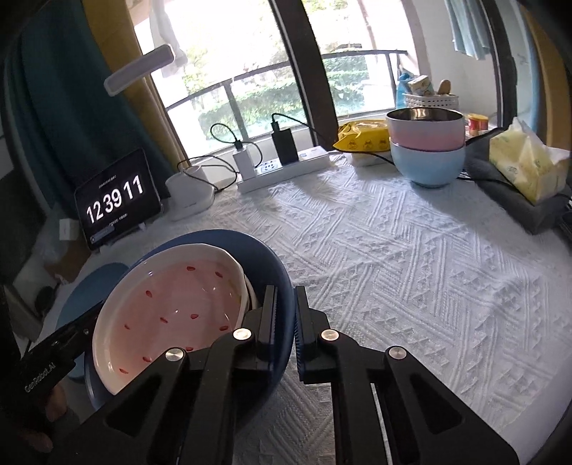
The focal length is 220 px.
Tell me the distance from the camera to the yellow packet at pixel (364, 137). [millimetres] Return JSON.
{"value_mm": 342}
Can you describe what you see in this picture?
I see a white textured tabletop by a window, with my dark gripper in front of a dark blue dish and a pink dish with red marks, and a digital clock, a power strip, stacked bowls and yellow packets further back.
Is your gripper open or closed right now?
It looks mostly closed.
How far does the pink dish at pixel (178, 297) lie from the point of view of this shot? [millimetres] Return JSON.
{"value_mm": 156}
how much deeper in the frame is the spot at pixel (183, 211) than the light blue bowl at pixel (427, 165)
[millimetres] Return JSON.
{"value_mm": 191}
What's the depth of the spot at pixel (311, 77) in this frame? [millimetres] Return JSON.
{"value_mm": 436}
